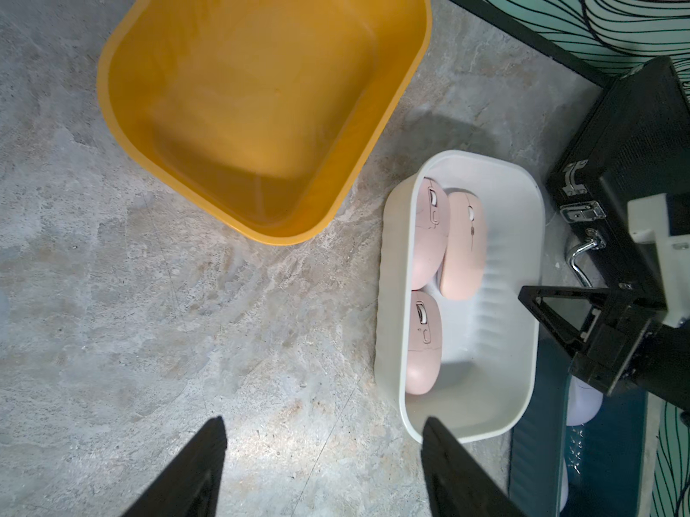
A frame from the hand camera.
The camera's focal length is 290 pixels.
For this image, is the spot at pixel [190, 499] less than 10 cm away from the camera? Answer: yes
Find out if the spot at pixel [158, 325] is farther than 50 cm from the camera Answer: no
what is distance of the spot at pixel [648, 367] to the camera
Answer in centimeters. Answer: 22.5 cm
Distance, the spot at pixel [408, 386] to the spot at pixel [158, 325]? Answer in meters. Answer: 0.236 m
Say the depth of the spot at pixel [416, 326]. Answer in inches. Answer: 11.8 in
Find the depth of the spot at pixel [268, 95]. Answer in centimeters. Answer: 25.7 cm
